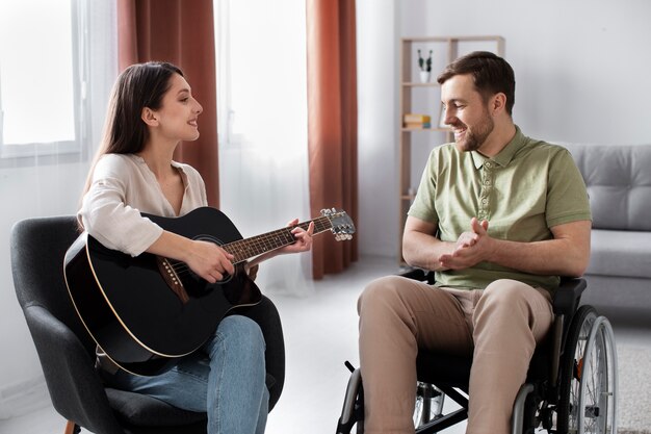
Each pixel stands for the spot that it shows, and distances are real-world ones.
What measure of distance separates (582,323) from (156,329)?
93 cm

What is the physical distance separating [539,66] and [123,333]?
4.21 m

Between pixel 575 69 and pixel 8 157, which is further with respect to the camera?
pixel 575 69

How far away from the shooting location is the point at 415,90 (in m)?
5.54

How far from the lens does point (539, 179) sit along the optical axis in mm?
2033

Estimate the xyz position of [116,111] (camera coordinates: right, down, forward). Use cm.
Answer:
(-47, -24, 184)

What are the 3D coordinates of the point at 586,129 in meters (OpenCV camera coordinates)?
(1.63, -0.55, 5.12)

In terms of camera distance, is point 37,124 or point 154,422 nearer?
point 154,422

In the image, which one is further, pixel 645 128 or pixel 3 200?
pixel 645 128

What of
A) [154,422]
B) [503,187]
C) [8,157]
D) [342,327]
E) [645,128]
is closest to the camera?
[154,422]

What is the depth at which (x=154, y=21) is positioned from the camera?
10.5ft

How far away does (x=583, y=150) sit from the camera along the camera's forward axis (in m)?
4.28

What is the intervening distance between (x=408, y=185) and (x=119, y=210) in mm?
3890

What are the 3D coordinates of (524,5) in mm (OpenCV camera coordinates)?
(1267, -1343, 5195)

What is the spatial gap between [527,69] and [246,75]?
2.05 metres

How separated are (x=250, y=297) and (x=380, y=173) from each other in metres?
3.84

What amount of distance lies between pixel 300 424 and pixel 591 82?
133 inches

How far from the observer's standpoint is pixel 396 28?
18.1 ft

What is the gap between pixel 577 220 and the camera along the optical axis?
77.6 inches

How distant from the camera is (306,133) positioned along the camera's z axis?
4.69 meters

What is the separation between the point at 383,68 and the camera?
553 cm

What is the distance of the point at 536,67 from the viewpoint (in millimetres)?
5219

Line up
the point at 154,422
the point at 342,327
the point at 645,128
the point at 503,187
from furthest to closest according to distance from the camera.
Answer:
the point at 645,128
the point at 342,327
the point at 503,187
the point at 154,422
